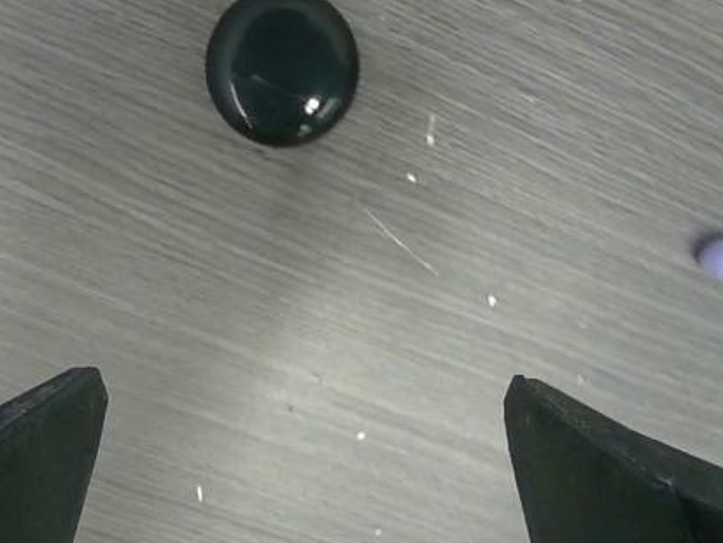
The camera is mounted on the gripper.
Camera-to-surface at <541, 42> range?
23.9 cm
the depth at the surface at <32, 212>?
23.5 cm
Work out how far the surface at <39, 323> is from the camera's viewpoint.
24.5 cm
What's the camera's distance to the surface at <407, 183>?
24.6 cm
please estimate depth for the surface at <454, 176>
24.7 cm
